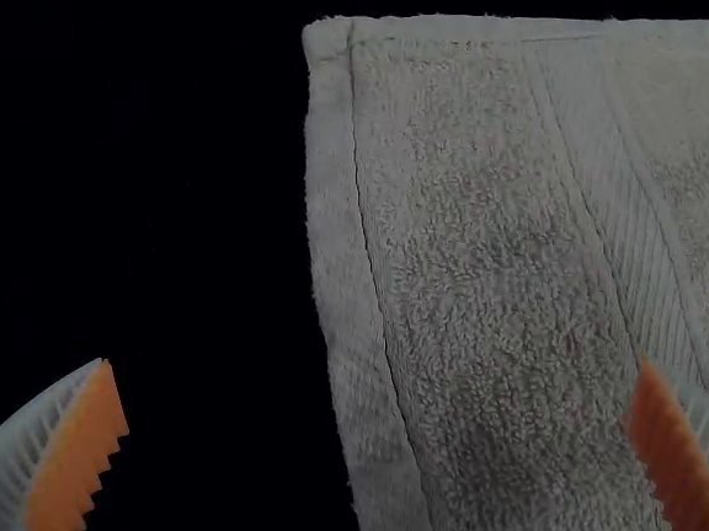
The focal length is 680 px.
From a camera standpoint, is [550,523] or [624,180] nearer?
[550,523]

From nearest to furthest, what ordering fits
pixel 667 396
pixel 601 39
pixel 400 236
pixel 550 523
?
pixel 667 396 → pixel 550 523 → pixel 400 236 → pixel 601 39

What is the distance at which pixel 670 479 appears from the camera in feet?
0.330

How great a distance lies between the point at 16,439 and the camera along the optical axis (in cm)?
9.6

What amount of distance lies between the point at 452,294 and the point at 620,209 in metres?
0.050

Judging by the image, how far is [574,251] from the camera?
15.3cm

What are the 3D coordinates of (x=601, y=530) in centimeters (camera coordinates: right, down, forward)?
(5.3, 5.8, 12.8)

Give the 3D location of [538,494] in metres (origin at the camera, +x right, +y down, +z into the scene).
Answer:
(0.039, 0.049, 0.132)

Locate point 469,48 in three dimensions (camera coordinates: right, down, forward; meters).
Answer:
(0.031, -0.060, 0.177)

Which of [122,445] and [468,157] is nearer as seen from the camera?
[122,445]

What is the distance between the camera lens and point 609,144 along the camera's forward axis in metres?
0.166

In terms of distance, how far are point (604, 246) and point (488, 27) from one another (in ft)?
0.239

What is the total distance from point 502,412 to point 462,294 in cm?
2.8

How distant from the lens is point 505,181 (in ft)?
0.527

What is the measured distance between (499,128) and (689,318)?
68 mm

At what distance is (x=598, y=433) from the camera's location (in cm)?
13.7

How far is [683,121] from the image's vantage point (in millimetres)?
170

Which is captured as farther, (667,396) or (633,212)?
(633,212)

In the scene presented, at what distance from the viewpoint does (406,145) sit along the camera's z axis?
0.164 metres

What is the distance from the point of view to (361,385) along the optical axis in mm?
143

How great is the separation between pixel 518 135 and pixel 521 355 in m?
0.057

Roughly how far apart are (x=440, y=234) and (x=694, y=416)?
7.5cm

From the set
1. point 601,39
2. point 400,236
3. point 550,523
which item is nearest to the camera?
point 550,523
